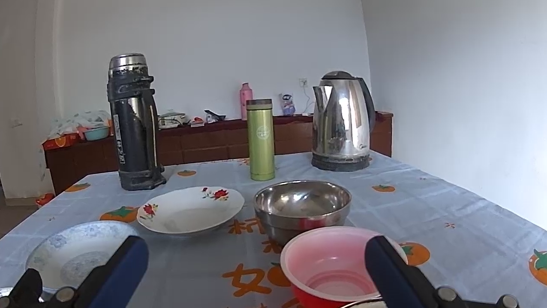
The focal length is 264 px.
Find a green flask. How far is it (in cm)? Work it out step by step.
Location: (260, 139)
Opposite edges: (248, 141), (273, 140)
Size in the image = √((273 - 248)² + (141 - 140)²) = 25 px
Real size ≈ 5.8 cm
Depth = focal length · real size / size in the image = 264 · 5.8 / 25 = 61.2 cm
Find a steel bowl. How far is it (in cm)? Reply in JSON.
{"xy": [300, 207], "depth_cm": 36.1}
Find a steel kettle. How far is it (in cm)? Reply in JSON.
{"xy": [341, 123], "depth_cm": 62.2}
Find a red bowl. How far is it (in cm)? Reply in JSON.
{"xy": [332, 275], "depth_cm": 25.4}
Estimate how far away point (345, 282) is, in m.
0.245
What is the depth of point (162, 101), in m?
2.540
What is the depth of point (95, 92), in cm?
244.8
